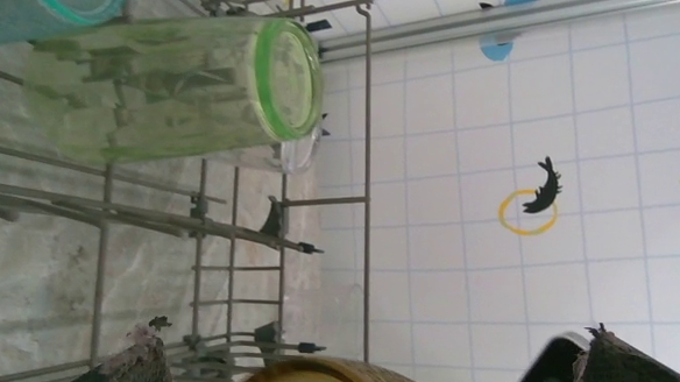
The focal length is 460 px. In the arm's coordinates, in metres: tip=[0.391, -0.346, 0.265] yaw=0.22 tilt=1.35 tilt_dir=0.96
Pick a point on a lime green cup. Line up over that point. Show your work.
Lime green cup: at (163, 85)
Spot straight below the gripper: left of the picture
Offset right in the picture ≈ 0.063 m
Offset up in the picture ≈ 0.117 m
Picture right, in the arm's axes = (cos(yaw), sin(yaw)) = (cos(0.22), sin(0.22)) = (0.976, 0.218)
Picture up, in the arm's axes = (-sin(yaw), cos(yaw)) = (-0.218, 0.976)
Move = offset right * picture right + offset up * picture up = 0.063 * (0.976, 0.218) + 0.117 * (-0.218, 0.976) = (0.036, 0.128) m
Target = tip + move = (0.391, -0.346) + (0.036, 0.128) = (0.427, -0.218) m
Distance to move = sqrt(0.036^2 + 0.128^2) = 0.133 m
Lined up before the move (within 0.02 m)? 0.133 >= 0.02, so no
